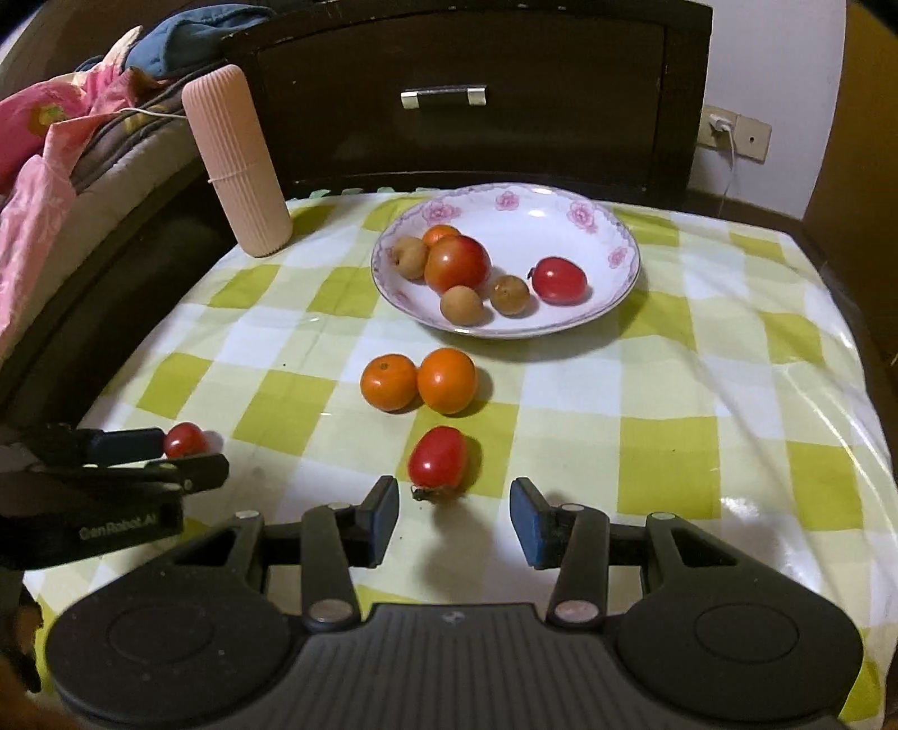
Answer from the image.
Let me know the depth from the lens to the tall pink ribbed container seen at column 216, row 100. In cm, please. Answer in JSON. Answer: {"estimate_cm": 23.3}
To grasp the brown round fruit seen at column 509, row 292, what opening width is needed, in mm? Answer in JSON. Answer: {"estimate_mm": 25}
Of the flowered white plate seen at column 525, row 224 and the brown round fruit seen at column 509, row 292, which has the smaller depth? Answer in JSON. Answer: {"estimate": "brown round fruit"}
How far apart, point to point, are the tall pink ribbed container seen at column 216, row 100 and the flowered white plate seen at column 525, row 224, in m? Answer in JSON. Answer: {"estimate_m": 0.282}
